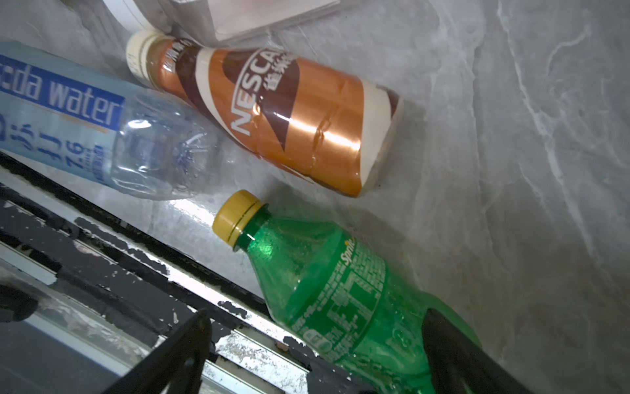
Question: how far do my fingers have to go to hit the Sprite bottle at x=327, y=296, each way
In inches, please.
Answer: Right 0.3 inches, then up 0.1 inches, then forward 0.4 inches.

